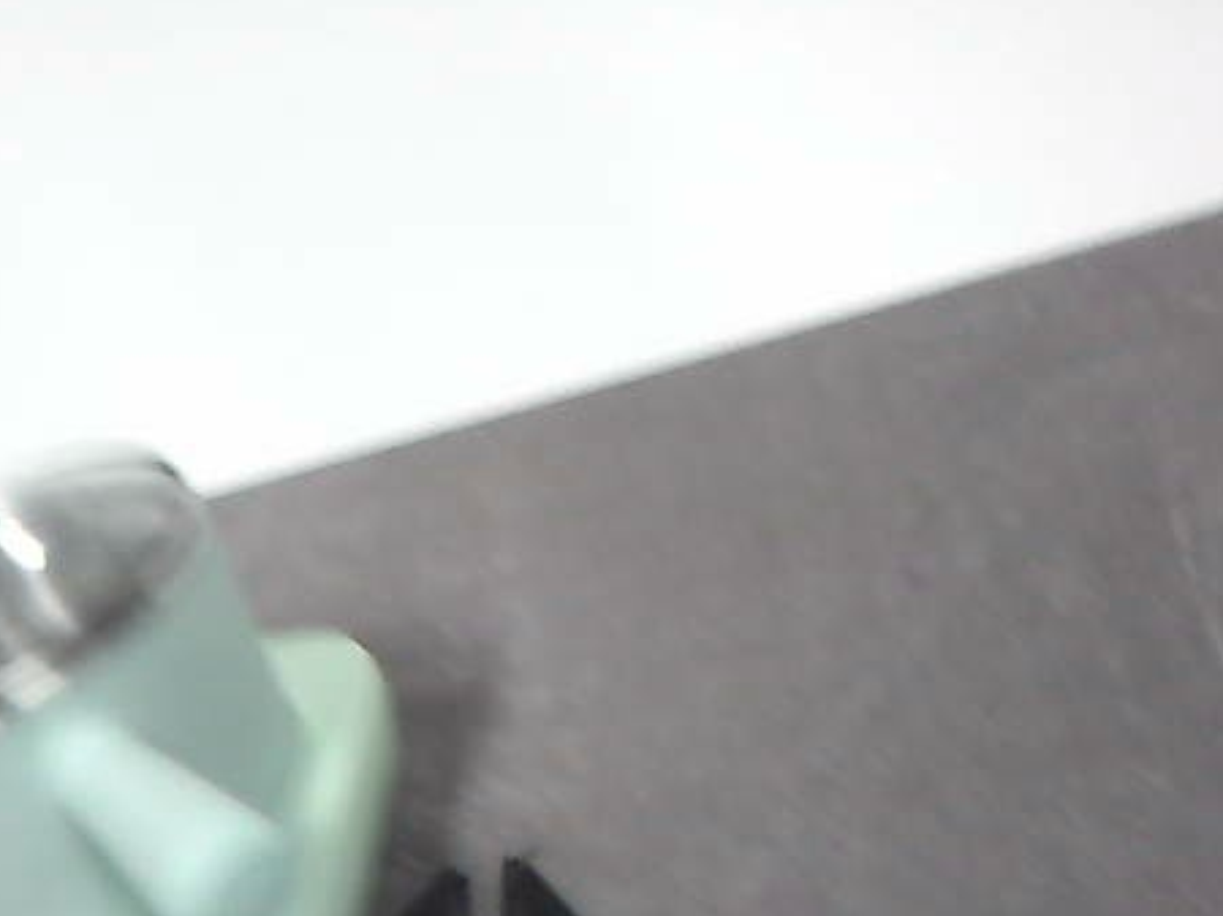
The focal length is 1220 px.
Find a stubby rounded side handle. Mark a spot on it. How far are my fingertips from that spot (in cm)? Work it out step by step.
Where the fingertips would meet: pixel (488, 907), depth ≈ 12.3 cm
Stubby rounded side handle: pixel (194, 849), depth ≈ 26.0 cm
Ahead = object depth − fingertip depth = 26.0 − 12.3 = 13.7 cm
Right of the fingertips ≈ -6.1 cm
Down from the fingertips ≈ 2.0 cm
Straight-line distance = √(ahead² + right² + down²) = √(13.7² + (-6.1)² + 2.0²) = 15.1 cm
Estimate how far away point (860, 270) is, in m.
0.696
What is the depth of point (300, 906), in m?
0.339
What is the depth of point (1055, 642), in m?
0.415
